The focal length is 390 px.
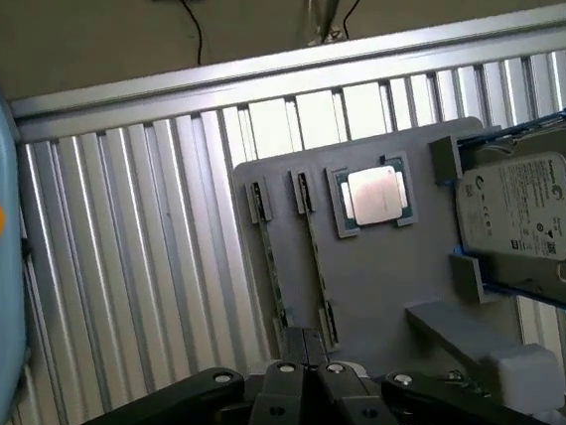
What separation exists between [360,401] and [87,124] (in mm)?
317

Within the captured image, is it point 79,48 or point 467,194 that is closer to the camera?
point 467,194

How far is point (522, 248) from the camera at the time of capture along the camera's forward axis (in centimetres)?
24.7

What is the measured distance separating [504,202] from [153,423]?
0.821 feet

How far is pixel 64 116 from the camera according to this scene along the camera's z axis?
323mm

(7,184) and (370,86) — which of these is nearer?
(7,184)

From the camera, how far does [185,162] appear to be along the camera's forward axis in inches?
12.76

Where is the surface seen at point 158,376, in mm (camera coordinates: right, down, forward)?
(-106, 140, 322)

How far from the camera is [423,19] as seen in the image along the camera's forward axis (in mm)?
1183

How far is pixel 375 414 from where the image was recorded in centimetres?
8.3

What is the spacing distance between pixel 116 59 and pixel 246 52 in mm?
390

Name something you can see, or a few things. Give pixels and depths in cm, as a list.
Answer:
- upright hard drive (518, 209): 24.3 cm
- grey holder (389, 281): 32.3 cm
- CPU (375, 198): 30.9 cm
- ram (313, 254): 32.1 cm

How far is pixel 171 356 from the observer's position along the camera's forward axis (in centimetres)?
32.3

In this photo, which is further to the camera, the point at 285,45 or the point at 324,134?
the point at 285,45

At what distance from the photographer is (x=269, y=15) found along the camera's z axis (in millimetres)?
1169

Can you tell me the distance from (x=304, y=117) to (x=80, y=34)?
1.131 meters

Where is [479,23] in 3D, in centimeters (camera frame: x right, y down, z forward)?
(16.2, -15.7, 33.3)

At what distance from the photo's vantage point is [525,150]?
0.229 metres
